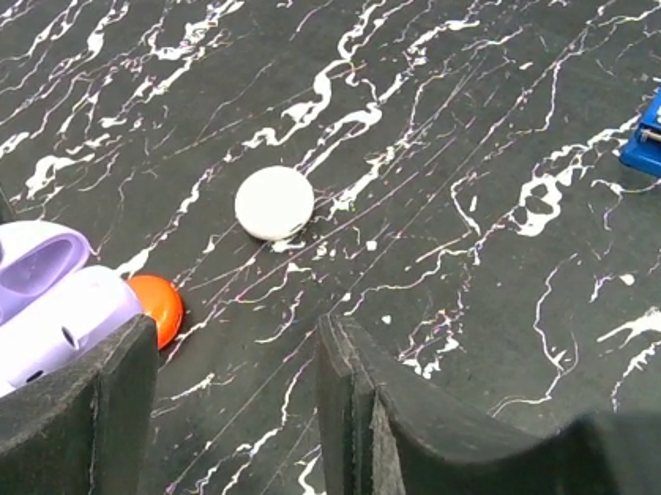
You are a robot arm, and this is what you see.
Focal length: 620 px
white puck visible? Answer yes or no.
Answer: Yes
